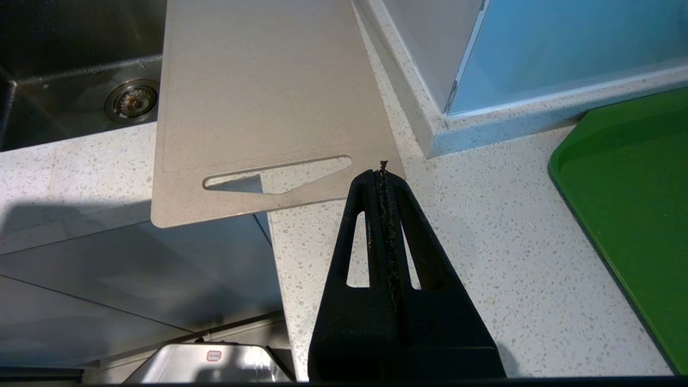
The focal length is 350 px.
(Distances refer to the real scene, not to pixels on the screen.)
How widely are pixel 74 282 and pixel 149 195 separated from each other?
0.241 meters

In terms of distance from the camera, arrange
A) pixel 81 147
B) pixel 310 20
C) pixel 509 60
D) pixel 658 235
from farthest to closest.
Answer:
pixel 310 20, pixel 81 147, pixel 658 235, pixel 509 60

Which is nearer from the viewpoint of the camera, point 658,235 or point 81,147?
point 658,235

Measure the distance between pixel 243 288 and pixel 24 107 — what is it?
1.913 feet

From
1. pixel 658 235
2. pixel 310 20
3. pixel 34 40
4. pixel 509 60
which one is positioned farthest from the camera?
pixel 34 40

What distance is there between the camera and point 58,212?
1.116 feet

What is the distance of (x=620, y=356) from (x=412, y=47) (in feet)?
1.065

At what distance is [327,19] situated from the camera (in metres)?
0.452

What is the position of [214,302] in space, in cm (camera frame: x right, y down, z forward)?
(-27.2, 22.4, 71.8)

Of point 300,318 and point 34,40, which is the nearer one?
point 300,318

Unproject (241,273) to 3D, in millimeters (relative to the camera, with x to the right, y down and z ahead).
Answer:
(-180, 137, 599)

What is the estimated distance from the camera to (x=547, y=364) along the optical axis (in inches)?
10.86

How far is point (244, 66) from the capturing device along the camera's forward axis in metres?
0.419

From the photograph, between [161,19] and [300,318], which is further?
[161,19]

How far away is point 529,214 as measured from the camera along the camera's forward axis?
0.337 meters

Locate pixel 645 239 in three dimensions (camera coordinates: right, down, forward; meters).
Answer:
(0.286, 0.043, 0.327)

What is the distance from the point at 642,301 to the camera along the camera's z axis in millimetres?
291

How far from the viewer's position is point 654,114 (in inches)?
14.19

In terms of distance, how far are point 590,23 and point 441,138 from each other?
14.3 centimetres

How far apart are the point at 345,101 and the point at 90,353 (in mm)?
949

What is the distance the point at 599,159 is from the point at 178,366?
97.3 cm

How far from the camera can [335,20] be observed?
1.477 feet

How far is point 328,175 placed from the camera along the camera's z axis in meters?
0.350
